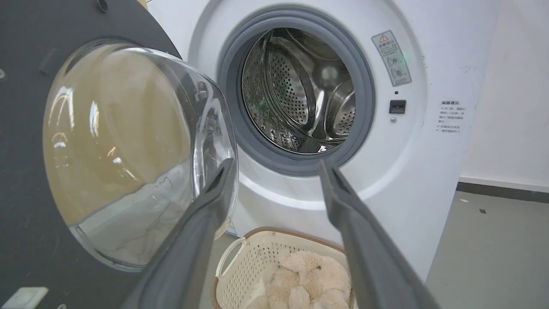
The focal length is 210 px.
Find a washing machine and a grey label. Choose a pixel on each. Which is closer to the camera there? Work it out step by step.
Washing machine: pixel (411, 141), depth ≈ 34.3 cm
Grey label: pixel (390, 58), depth ≈ 31.1 cm
Depths: 31.1 < 34.3
Closer: grey label
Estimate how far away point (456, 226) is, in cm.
67.9
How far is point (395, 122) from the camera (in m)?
0.349
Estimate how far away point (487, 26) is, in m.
0.232
